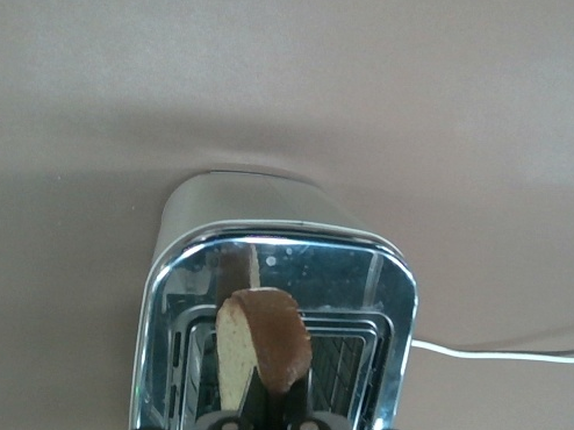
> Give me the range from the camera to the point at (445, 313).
0.48 meters.
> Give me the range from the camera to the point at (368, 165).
0.42 meters.
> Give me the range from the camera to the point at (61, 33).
0.35 meters.
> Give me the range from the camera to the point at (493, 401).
0.53 meters.
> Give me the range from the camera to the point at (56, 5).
0.34 meters.
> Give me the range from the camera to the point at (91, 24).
0.35 meters.
